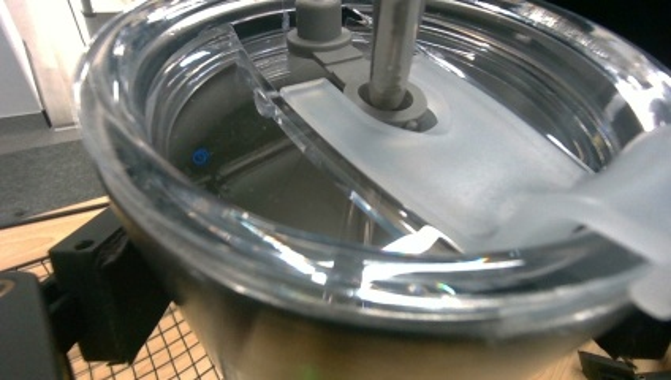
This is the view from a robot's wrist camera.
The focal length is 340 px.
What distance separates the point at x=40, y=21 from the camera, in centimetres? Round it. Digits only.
164
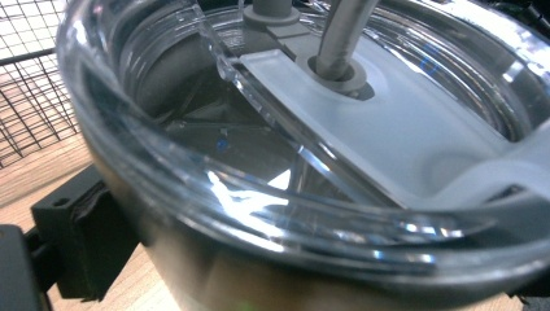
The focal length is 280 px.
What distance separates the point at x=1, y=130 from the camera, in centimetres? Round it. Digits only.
24
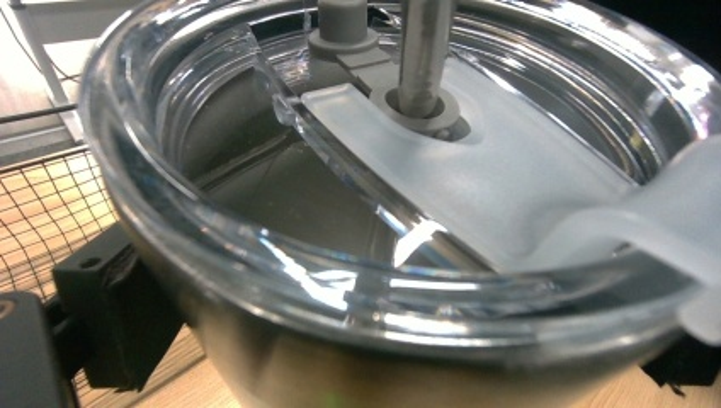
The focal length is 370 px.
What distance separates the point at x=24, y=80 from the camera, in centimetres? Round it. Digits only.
156
